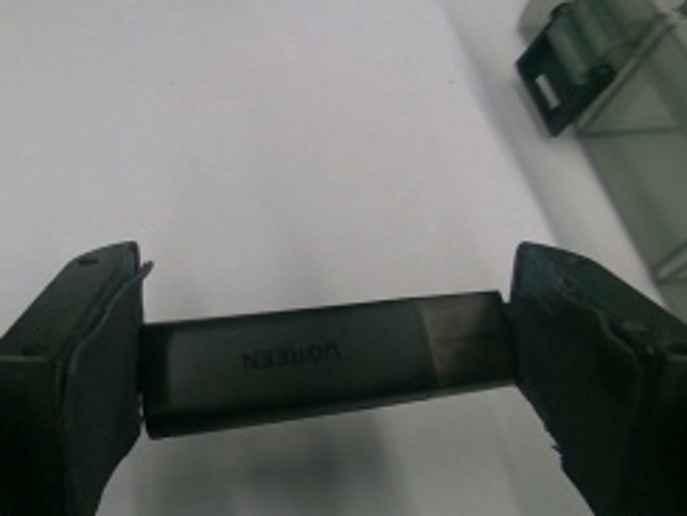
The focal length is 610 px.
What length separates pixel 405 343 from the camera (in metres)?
0.087

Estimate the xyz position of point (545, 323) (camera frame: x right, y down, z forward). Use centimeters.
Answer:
(2.6, 0.8, 8.2)

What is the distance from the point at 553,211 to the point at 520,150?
21mm

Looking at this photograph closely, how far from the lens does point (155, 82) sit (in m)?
0.162

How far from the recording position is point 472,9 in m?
0.206

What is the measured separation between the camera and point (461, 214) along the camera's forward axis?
0.163m

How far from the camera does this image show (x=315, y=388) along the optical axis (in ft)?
0.270

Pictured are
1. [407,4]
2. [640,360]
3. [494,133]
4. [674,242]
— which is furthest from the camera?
[407,4]

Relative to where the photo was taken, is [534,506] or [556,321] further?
[534,506]

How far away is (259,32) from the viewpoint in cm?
18.0

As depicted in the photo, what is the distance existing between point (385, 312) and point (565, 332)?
23mm

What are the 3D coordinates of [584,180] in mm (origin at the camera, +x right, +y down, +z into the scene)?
(67, -22, 178)

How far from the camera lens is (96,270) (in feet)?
0.255

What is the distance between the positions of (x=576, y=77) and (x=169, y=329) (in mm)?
132

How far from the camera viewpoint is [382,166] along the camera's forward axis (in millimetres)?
165

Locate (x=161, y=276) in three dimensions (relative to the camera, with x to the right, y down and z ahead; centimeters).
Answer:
(-4.1, 0.4, 13.5)

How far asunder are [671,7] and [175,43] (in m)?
0.168

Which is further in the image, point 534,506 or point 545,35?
point 545,35

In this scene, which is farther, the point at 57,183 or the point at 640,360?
the point at 57,183

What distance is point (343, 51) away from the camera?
183 mm

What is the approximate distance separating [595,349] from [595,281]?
1.1 centimetres

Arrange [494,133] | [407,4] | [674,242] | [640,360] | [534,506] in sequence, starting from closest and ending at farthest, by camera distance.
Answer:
1. [640,360]
2. [534,506]
3. [674,242]
4. [494,133]
5. [407,4]

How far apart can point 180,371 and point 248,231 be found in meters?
0.070
